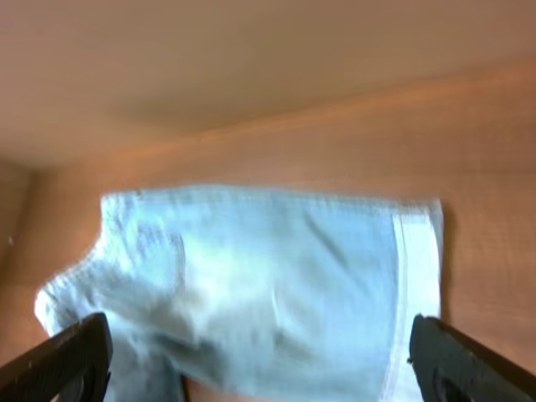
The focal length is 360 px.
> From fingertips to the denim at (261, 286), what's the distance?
I estimate 12.3 inches.
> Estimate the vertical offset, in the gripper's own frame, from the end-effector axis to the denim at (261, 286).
It's 7.2 inches down.
